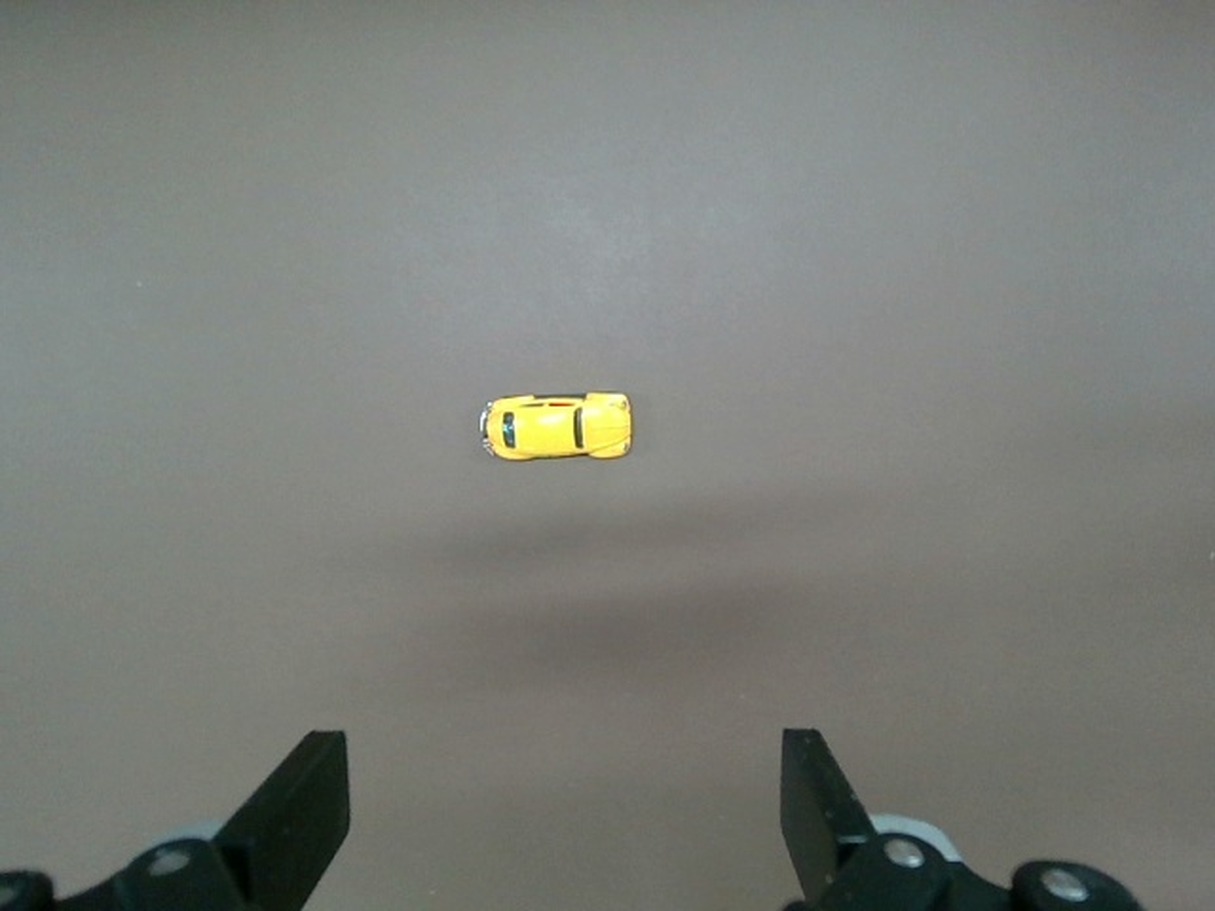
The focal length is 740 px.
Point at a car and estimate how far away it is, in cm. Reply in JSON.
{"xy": [557, 426], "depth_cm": 52.8}
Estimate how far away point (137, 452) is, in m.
0.560
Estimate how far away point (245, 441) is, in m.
0.558
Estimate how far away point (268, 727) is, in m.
0.591
